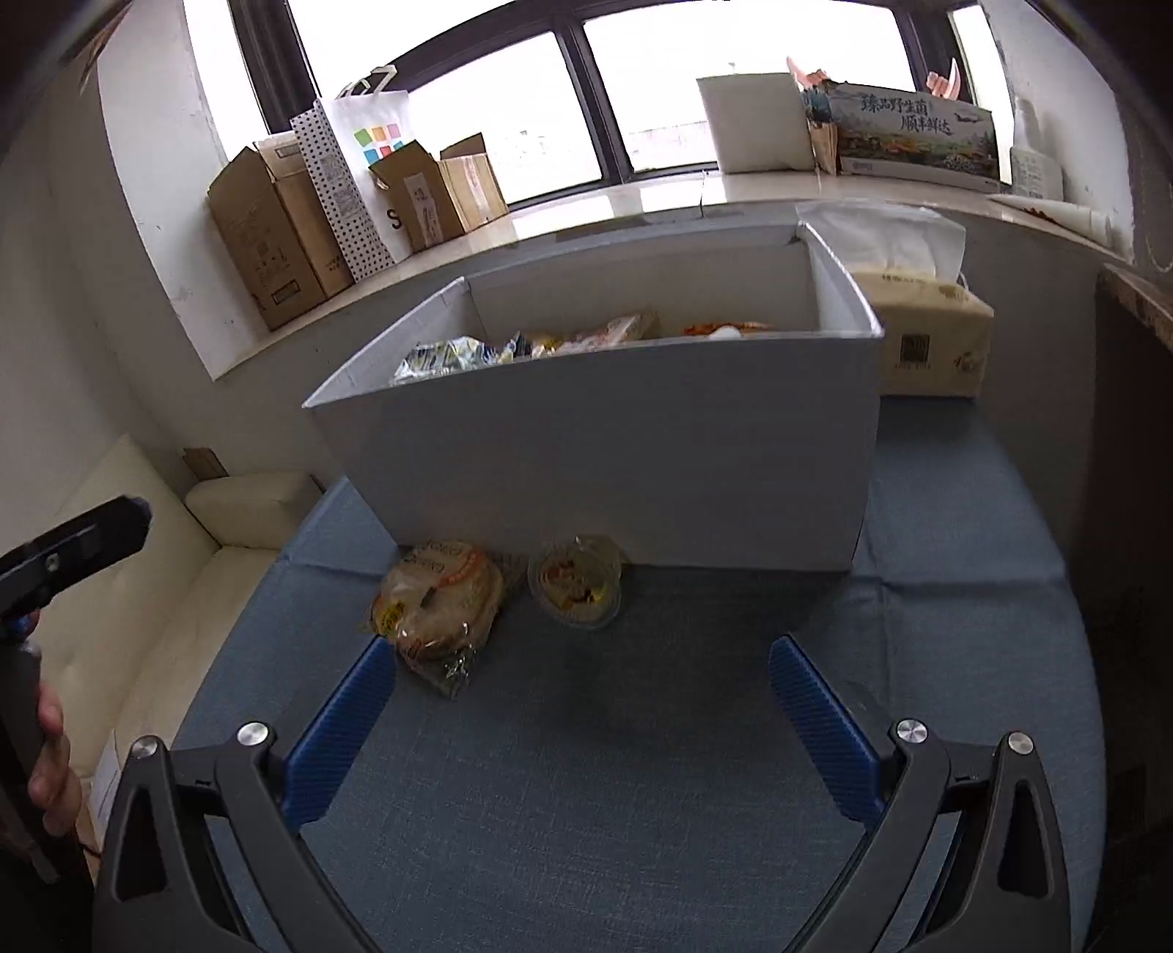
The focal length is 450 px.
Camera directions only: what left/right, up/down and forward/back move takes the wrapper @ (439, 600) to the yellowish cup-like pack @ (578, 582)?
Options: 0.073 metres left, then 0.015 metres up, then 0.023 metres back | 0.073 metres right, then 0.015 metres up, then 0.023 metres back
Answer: 0.073 metres right, then 0.015 metres up, then 0.023 metres back
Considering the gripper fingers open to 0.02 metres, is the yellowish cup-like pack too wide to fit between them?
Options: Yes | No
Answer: Yes
